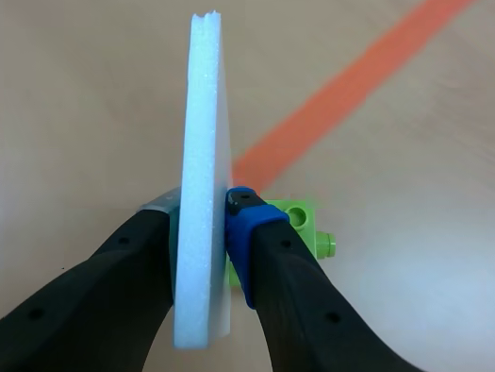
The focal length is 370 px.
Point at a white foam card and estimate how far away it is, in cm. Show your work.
Location: (203, 137)
Edges: (201, 348), (210, 12)
Apparent span = sqrt((210 - 201)^2 + (348 - 12)^2) = 336 px
Real span: about 8.4 cm
Depth = focal length * real span / apparent span = 370 * 8.4 / 336 = 9.2 cm
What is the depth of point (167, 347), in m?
0.162
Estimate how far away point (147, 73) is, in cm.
21.9
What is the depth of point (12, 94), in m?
0.210
